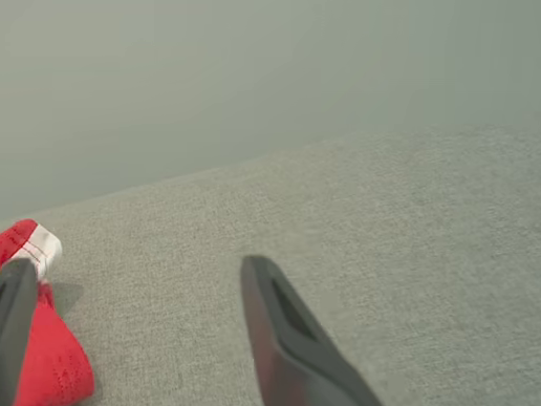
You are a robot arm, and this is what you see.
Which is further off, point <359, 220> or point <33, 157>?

Point <33, 157>.

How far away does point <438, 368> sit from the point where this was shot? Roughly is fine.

219 mm.

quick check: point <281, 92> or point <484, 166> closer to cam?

Point <484, 166>.

